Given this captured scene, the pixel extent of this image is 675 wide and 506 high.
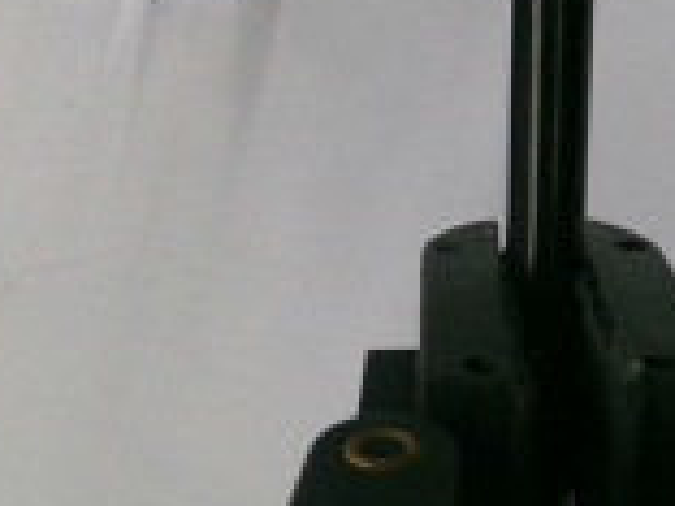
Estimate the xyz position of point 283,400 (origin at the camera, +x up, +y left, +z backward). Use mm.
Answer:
(-37, 13, -239)

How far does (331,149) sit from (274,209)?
0.079ft

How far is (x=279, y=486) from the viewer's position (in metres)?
0.234

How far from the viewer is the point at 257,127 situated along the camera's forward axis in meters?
0.271

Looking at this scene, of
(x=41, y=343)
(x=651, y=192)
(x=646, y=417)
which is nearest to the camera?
(x=646, y=417)

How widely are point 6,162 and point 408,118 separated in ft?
0.665

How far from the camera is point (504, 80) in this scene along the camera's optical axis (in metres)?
0.211

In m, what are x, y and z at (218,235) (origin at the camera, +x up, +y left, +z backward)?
(0.005, 0.033, -0.272)

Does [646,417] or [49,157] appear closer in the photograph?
[646,417]

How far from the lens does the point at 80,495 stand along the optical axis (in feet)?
0.960

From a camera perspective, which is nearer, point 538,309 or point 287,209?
point 538,309

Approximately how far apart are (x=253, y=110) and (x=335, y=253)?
0.060 m

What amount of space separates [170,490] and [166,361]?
0.120ft

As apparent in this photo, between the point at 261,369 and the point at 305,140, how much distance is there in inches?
2.43

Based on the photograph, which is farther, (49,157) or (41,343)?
(49,157)

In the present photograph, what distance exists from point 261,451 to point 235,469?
11 mm

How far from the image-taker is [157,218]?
0.296m

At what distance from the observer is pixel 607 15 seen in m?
0.194

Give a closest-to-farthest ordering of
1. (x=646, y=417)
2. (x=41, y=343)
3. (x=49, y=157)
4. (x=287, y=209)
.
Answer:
(x=646, y=417) < (x=287, y=209) < (x=41, y=343) < (x=49, y=157)

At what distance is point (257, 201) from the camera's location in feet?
0.865

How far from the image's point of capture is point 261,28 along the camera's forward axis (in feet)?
0.915

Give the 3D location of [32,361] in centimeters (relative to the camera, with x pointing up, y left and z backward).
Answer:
(-3.6, 10.1, -32.8)

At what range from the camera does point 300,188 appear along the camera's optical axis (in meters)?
0.251
